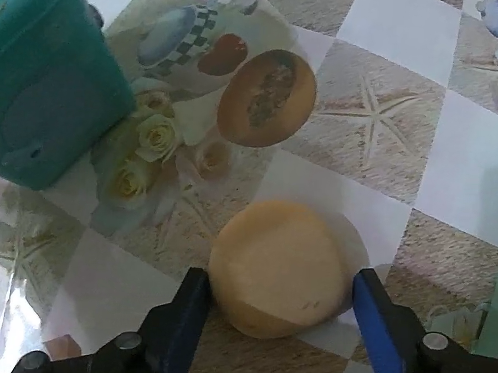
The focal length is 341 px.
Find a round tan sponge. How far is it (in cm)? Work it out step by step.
Position in the image: (279, 266)
Endpoints: (218, 306), (335, 234)
Apparent span = sqrt((335 - 218)^2 + (306 - 234)^2) = 137 px
Real span ≈ 4.8 cm
Depth = focal length * real span / apparent span = 341 * 4.8 / 137 = 11.9 cm
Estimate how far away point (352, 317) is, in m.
0.123
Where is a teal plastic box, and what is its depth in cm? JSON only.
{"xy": [7, 74], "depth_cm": 7.6}
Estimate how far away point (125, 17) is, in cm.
16.8
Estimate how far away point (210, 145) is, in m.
0.144
